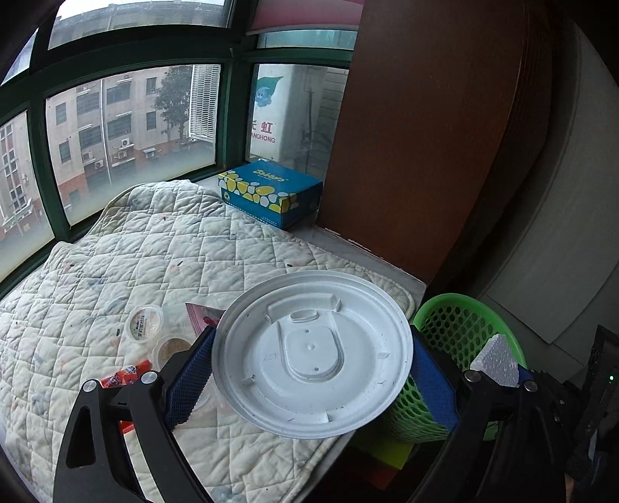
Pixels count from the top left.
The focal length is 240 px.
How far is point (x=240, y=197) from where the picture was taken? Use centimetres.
55 centimetres

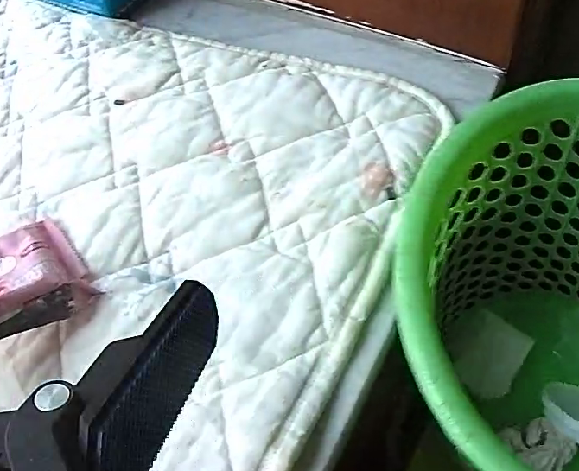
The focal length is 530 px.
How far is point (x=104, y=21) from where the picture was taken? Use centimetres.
43 centimetres

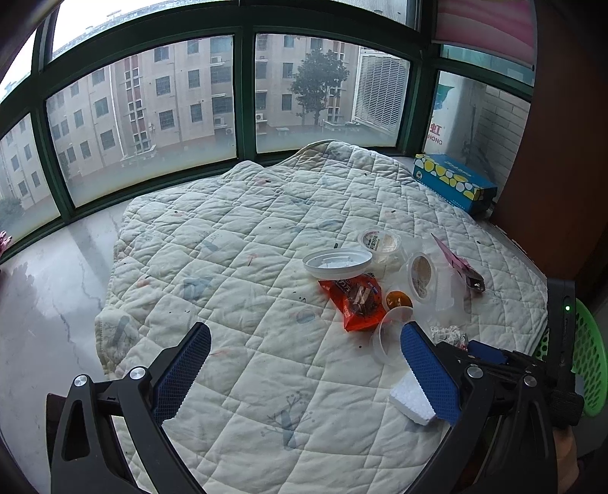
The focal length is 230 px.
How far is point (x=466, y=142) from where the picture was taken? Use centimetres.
84 centimetres

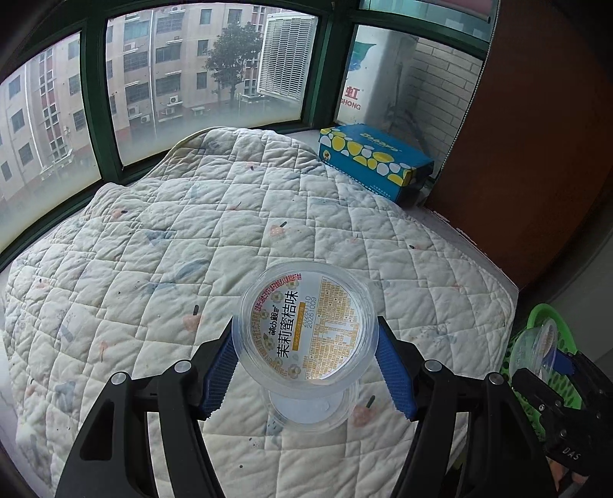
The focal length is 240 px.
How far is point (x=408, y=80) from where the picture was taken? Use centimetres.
73 centimetres

